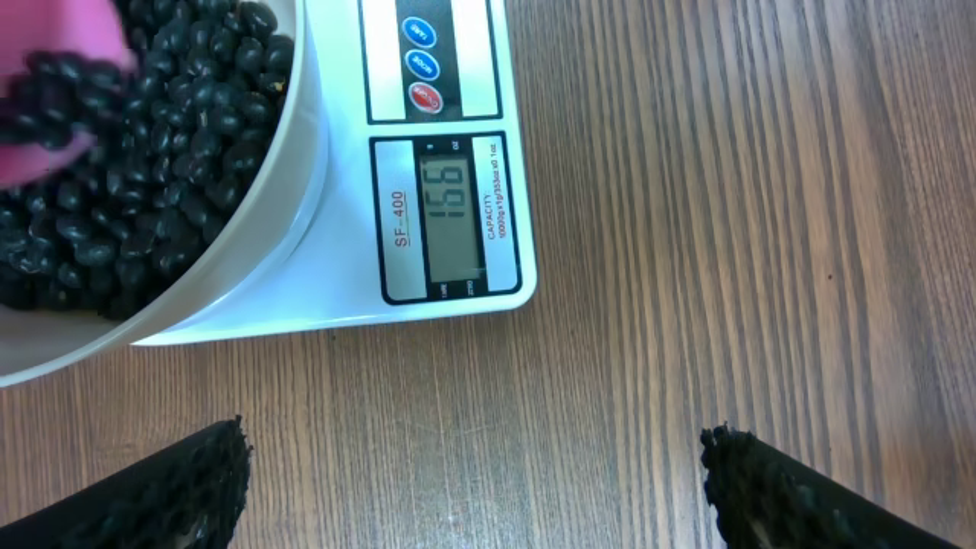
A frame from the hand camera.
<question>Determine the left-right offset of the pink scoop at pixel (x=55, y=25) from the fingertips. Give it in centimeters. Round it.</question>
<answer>Left 13 centimeters</answer>
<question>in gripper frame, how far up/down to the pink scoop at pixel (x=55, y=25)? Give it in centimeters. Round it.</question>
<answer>Up 7 centimeters</answer>
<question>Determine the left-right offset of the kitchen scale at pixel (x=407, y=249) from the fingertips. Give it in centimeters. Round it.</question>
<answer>Left 3 centimeters</answer>
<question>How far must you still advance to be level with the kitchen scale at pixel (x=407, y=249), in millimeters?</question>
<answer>112 millimeters</answer>
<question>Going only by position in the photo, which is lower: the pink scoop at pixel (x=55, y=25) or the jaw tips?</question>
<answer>The jaw tips</answer>
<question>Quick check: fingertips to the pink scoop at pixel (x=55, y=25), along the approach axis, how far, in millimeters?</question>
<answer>92 millimeters</answer>
